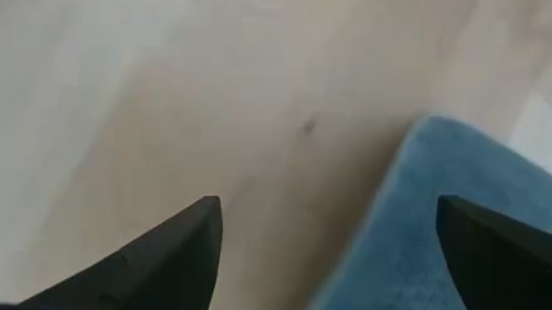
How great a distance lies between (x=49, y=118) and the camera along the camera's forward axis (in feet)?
0.422

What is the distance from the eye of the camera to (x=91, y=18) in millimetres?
130

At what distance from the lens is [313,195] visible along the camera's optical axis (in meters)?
0.155

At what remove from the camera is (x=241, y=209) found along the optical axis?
0.486 feet

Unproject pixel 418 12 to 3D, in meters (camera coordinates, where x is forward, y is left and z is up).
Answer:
(0.165, -0.058, 0.058)

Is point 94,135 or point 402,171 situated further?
point 402,171

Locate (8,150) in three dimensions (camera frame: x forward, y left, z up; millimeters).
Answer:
(126, 80, 1)

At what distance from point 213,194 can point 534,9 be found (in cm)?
16.5

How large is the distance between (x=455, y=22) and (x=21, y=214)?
17.5 cm

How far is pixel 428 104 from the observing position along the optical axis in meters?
0.168

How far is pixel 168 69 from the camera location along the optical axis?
0.453 ft

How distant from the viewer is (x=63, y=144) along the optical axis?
0.428 feet

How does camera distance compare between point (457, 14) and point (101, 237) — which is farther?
point (457, 14)

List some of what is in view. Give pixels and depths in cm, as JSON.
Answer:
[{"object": "hat", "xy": [398, 254], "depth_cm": 16.5}]

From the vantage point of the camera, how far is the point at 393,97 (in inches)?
6.44

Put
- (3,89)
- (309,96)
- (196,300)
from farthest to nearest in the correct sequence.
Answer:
(309,96)
(3,89)
(196,300)

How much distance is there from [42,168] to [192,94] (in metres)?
0.051

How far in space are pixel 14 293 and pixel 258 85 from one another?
10.1 cm
